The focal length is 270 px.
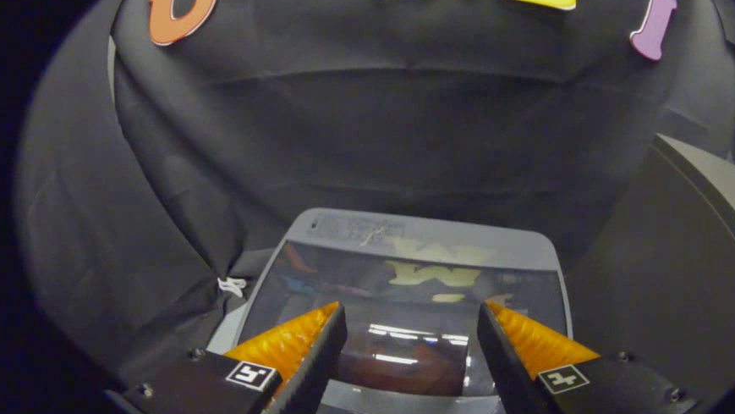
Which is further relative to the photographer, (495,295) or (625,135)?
(625,135)

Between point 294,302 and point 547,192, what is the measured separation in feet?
2.100

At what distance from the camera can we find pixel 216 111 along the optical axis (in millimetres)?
548

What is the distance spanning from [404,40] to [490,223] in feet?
1.892

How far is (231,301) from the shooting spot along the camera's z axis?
1000mm

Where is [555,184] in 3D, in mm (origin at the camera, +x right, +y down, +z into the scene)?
(462, -62, 560)

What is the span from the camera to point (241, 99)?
522 millimetres

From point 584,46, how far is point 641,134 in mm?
320

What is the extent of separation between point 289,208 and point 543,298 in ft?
2.296

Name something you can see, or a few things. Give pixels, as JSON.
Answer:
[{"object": "washing machine", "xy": [405, 401]}]

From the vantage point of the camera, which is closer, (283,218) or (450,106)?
(450,106)

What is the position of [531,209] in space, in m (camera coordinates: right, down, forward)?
(0.435, 0.010, 0.636)

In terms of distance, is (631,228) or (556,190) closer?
(631,228)

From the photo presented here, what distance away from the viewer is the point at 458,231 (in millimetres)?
288

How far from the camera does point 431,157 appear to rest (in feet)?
1.881

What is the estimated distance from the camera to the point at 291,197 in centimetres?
74.5

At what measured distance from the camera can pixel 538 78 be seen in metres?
0.381

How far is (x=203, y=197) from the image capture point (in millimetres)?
776
